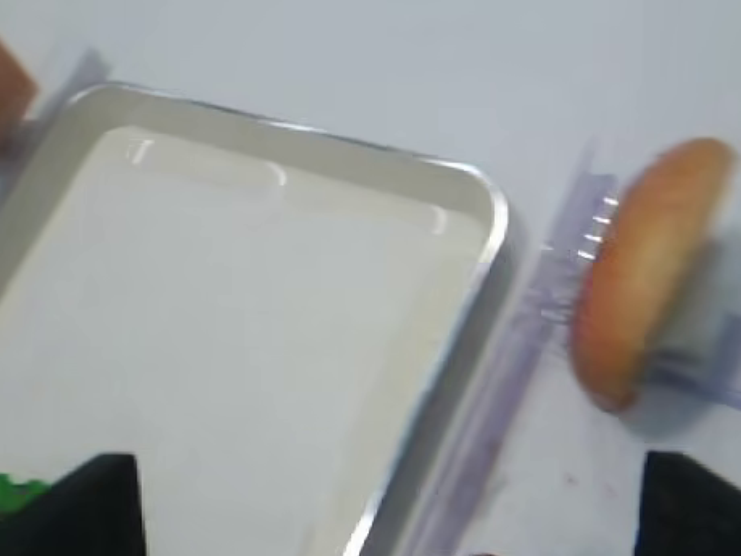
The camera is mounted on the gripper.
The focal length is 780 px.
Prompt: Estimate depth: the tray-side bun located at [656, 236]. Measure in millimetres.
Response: Depth: 225 millimetres.

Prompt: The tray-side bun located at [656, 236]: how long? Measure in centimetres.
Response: My estimate is 8.5 centimetres.

